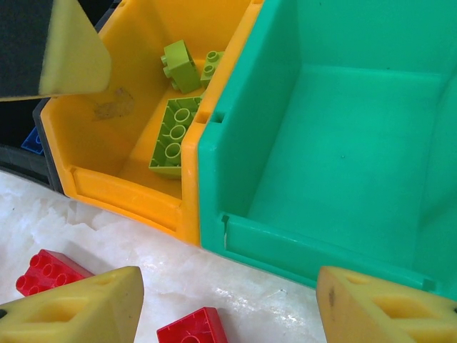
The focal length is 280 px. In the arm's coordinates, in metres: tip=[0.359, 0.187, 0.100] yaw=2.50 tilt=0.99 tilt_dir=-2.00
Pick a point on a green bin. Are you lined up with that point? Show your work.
Green bin: at (235, 165)
Going straight down, the gripper lands at: (275, 301)
Offset right in the image ≈ -0.006 m
Offset up in the image ≈ 0.063 m
Image right, in the arm's axes = (cos(yaw), sin(yaw)) = (cos(2.50), sin(2.50)) = (-0.801, 0.598)
Image up, in the arm's axes = (-sin(yaw), cos(yaw)) = (-0.598, -0.801)
Move = offset right · image right + offset up · image up = -0.006 · (-0.801, 0.598) + 0.063 · (-0.598, -0.801) = (-0.033, -0.054) m
Goal = tip + move = (0.359, 0.187) + (-0.033, -0.054) = (0.326, 0.133) m
Distance to move = √((-0.033)² + (-0.054)²) = 0.063 m
Lined up (within 0.02 m)? 0.063 ≥ 0.02, so no
